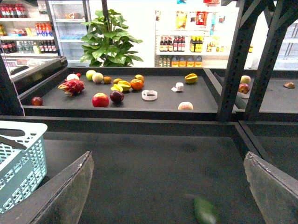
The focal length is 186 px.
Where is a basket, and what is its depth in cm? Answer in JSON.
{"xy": [21, 163], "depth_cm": 49.4}
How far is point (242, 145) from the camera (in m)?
0.71
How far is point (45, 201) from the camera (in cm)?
6.5
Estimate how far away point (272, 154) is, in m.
0.72
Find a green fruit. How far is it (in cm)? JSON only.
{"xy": [205, 212], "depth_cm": 48.6}
